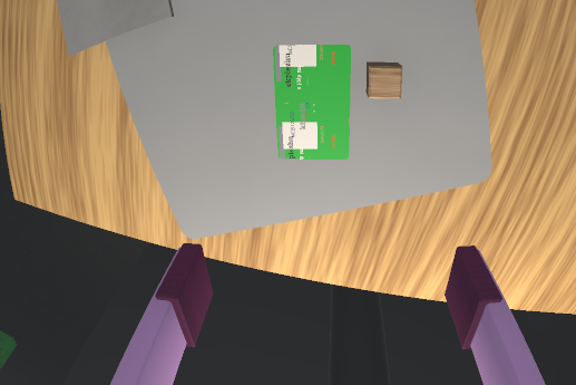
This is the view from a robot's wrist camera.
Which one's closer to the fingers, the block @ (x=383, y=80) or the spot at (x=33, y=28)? block @ (x=383, y=80)
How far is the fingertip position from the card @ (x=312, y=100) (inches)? 6.9
